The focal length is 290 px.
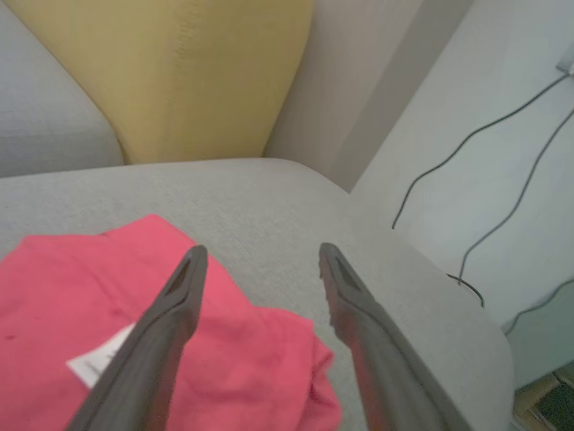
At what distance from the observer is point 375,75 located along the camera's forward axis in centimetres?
57.4

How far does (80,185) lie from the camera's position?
291mm

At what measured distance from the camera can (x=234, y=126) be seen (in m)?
0.58

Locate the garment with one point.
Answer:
[27, 312]

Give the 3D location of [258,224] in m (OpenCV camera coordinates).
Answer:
(-0.036, 0.011, 0.356)

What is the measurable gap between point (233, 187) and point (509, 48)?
0.62 meters

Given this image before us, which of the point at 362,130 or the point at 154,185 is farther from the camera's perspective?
the point at 362,130

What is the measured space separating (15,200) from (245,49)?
0.40 meters

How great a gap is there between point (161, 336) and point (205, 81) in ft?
1.60

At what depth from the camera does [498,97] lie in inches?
24.99

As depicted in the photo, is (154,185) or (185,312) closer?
(185,312)

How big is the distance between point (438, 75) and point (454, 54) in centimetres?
4.9

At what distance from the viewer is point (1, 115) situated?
360 millimetres

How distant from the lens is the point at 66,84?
510mm

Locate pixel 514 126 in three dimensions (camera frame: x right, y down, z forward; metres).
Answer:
(0.460, -0.181, 0.623)

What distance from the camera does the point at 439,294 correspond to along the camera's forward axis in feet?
1.37

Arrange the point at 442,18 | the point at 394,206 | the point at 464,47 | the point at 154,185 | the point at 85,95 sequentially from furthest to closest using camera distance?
1. the point at 394,206
2. the point at 464,47
3. the point at 442,18
4. the point at 85,95
5. the point at 154,185

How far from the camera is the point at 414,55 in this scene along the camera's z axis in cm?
61.0
